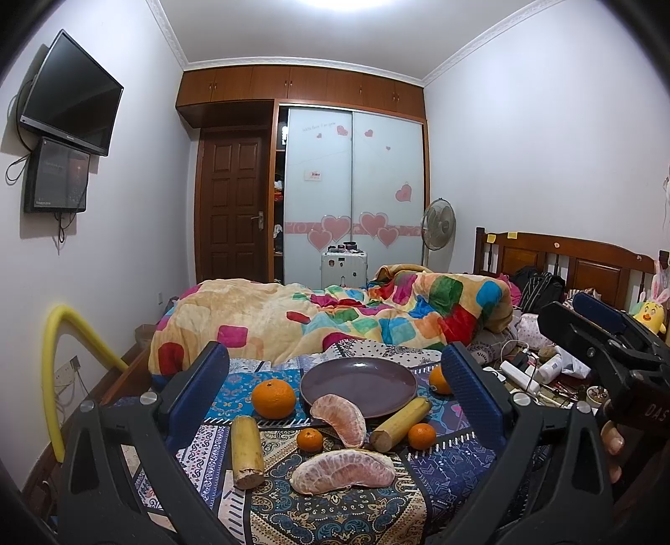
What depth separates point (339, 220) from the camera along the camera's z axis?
2.294 metres

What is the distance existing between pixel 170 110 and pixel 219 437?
8.446 feet

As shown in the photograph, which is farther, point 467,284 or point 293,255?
point 293,255

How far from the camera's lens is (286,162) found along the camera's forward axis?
2133mm

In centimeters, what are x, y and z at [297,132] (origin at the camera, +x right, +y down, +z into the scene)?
(-34.7, -125.4, 209.9)

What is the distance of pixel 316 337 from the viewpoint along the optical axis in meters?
0.671

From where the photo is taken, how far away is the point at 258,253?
271.5 centimetres

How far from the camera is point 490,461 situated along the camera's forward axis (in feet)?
0.668

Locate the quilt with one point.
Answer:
[327,319]

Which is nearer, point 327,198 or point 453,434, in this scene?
point 453,434

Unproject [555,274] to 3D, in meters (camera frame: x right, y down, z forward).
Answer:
(1.248, 0.024, 1.072)

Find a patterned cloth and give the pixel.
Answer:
(335, 515)

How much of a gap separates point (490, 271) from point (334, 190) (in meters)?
1.482

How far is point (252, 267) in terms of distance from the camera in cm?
272.1

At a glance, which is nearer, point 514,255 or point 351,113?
point 514,255

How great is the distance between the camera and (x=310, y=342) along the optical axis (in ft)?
2.174

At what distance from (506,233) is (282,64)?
96.07 inches

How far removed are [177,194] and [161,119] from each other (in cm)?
83.1

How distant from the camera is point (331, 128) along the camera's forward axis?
7.032ft
